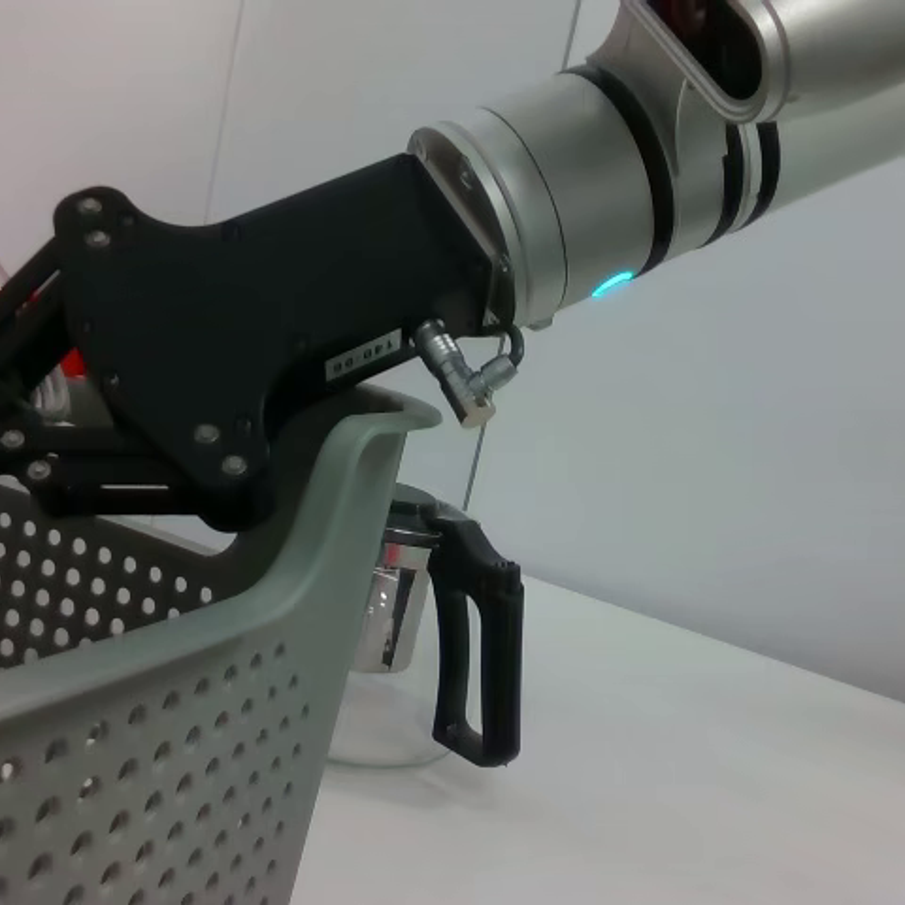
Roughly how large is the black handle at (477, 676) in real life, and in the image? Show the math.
True span ≈ 10.7 cm
Endpoints: (477, 523), (477, 764)
Span in the image = 764 - 523 = 241 px
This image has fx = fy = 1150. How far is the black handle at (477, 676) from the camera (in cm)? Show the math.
Depth = focal length × true span / span in the image = 1150 × 10.7 / 241 = 51.1 cm
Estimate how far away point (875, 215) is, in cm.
81.8
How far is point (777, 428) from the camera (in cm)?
85.7
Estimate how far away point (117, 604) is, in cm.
36.0
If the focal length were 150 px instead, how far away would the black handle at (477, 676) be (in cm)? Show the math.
Depth = focal length × true span / span in the image = 150 × 10.7 / 241 = 6.7 cm
